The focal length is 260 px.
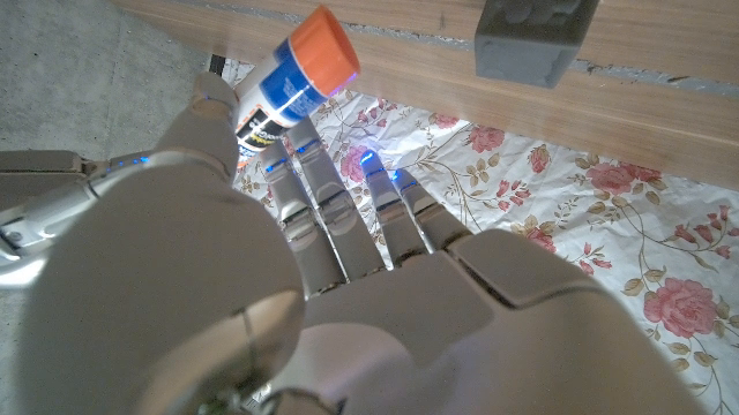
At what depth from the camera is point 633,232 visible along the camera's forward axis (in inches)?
16.18

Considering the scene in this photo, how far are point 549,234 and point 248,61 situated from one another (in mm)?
757

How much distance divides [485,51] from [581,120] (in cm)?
27.2

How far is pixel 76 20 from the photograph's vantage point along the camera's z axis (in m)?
0.538

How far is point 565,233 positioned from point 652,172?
0.504ft

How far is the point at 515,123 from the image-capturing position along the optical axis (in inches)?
17.09

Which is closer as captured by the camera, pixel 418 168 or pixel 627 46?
pixel 627 46

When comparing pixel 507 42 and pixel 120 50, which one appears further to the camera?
pixel 120 50

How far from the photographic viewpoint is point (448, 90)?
397mm

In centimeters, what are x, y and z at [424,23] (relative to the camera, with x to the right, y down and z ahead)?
(6.0, -17.2, 25.5)

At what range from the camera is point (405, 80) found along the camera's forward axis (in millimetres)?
414

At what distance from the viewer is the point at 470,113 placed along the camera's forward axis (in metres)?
0.461

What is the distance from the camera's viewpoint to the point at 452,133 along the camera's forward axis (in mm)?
526

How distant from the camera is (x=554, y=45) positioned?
140 millimetres

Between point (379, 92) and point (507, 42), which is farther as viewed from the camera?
point (379, 92)

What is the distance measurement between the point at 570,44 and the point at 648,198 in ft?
1.460

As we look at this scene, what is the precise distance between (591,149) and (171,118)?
3.252ft

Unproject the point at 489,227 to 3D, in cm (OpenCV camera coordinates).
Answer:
(23.5, 2.5, 48.5)

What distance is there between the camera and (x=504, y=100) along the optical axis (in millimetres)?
363

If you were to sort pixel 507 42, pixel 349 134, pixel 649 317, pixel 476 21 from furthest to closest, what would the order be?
pixel 349 134 > pixel 649 317 > pixel 476 21 > pixel 507 42

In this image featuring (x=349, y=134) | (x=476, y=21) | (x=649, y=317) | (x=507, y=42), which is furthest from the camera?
(x=349, y=134)

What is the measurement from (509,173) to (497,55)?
1.201ft

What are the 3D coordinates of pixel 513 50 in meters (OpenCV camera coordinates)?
(0.090, -0.091, 0.156)
